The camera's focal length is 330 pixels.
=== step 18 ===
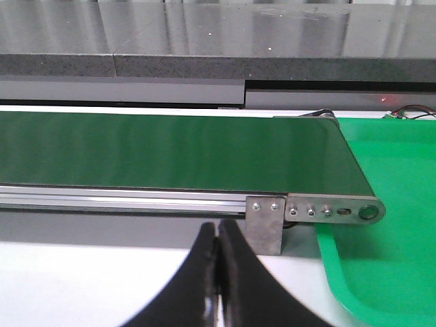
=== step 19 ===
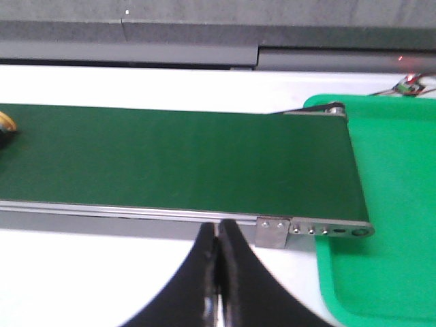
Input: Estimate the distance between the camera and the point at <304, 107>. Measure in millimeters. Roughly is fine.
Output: That's 443 mm.
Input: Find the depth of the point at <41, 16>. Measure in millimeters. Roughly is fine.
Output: Somewhere near 542 mm.
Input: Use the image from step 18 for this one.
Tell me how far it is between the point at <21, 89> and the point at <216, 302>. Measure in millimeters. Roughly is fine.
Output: Just about 655 mm.
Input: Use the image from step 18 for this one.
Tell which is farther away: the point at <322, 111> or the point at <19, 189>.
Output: The point at <322, 111> is further.
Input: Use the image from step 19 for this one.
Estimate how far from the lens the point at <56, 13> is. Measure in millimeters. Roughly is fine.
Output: Roughly 548 mm from the viewpoint.
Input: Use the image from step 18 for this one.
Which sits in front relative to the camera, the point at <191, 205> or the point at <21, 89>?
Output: Pretty sure it's the point at <191, 205>.
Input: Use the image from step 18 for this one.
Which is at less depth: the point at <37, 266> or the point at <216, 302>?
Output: Going with the point at <216, 302>.
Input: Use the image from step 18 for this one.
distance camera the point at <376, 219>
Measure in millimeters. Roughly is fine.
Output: Its depth is about 286 mm.
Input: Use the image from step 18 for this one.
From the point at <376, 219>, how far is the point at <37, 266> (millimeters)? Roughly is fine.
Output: Just about 304 mm.
